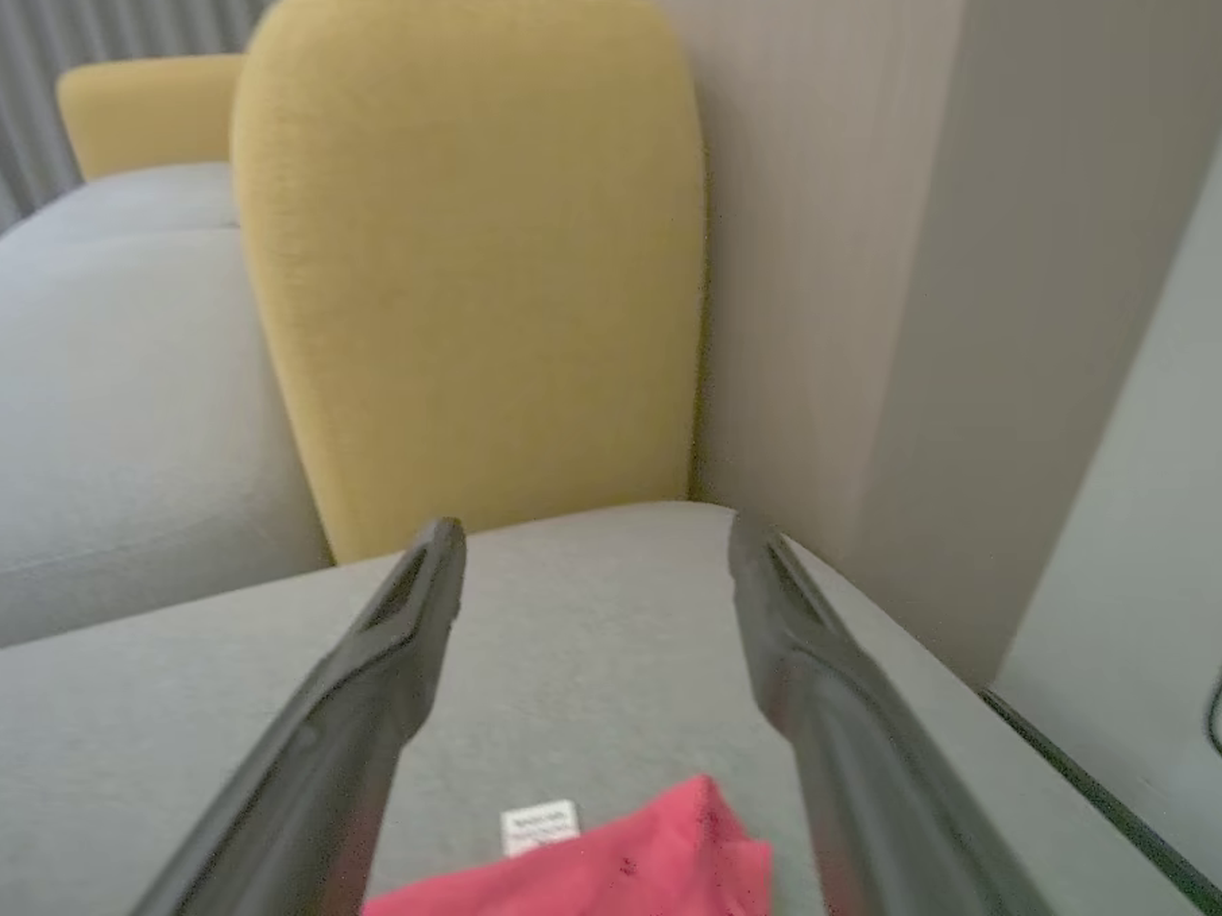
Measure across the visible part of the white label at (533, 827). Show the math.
Actual span: about 2.7 cm
Opposite edges: (502, 835), (577, 818)
Span in pixels = sqrt((577 - 502)^2 + (835 - 818)^2) = 77 px
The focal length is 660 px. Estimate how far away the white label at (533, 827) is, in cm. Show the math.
Depth = focal length * actual span / span in pixels = 660 * 2.7 / 77 = 23.1 cm
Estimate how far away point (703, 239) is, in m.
0.467
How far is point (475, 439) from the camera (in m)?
0.463
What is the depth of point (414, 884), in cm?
22.0
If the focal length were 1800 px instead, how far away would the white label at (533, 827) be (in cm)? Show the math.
Depth = focal length * actual span / span in pixels = 1800 * 2.7 / 77 = 63.1 cm
